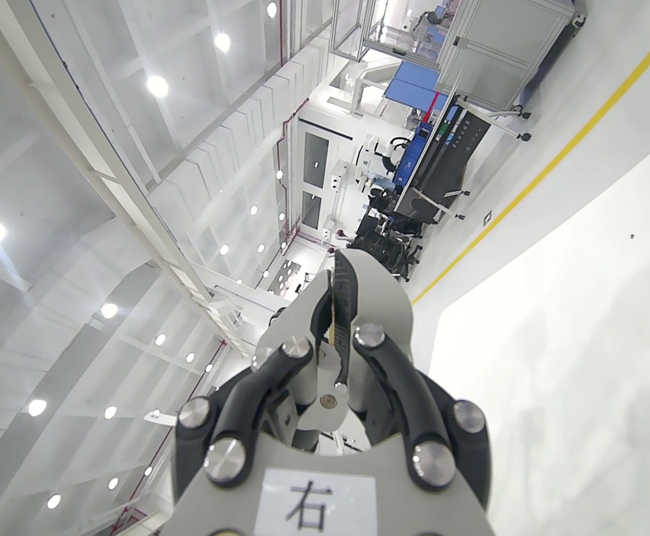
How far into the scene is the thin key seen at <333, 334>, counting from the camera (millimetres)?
136 millimeters
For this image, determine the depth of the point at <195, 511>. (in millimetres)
59 millimeters
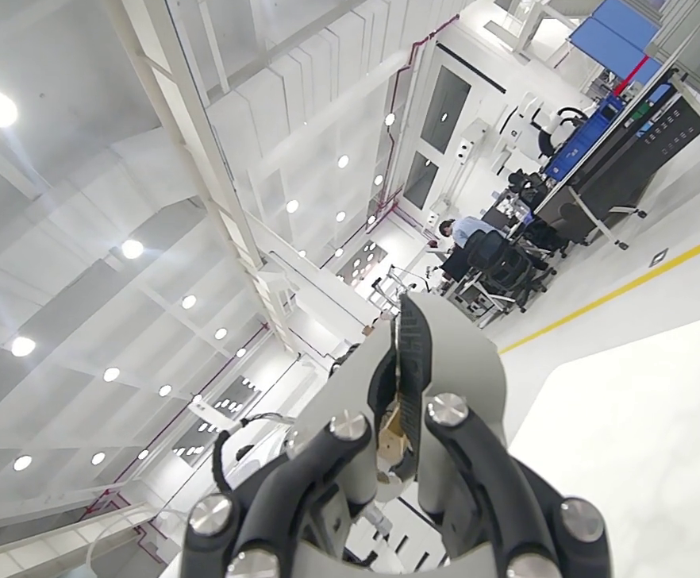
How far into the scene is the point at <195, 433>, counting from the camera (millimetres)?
7045 millimeters
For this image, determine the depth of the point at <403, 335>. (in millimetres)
129 millimeters
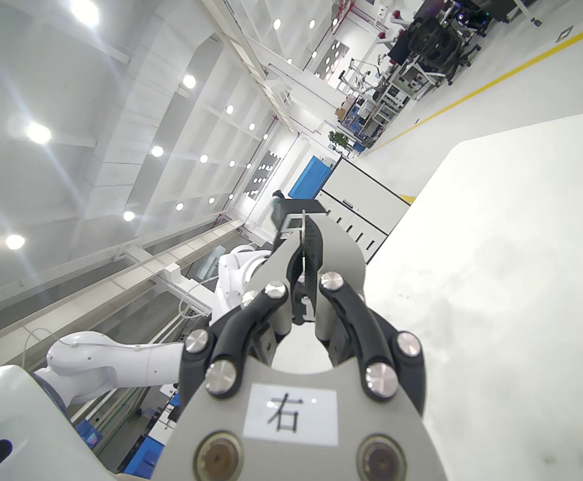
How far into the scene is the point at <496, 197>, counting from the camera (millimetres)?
314 millimeters
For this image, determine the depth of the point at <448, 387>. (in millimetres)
226 millimeters
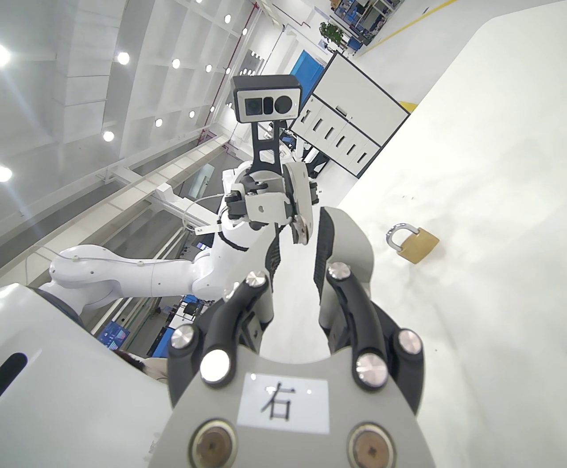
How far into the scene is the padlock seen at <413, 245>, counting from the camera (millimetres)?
257 millimeters
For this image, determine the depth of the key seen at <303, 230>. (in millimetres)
209 millimeters
